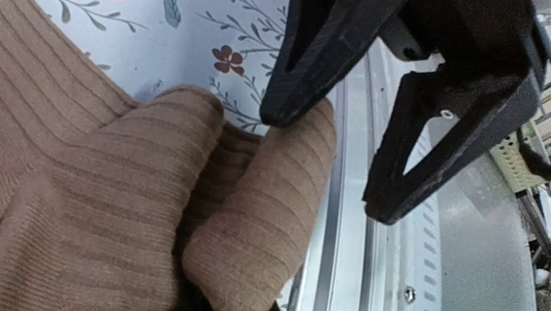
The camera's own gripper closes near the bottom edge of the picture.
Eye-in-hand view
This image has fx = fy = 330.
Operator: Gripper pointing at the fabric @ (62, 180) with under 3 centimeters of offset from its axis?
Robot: no
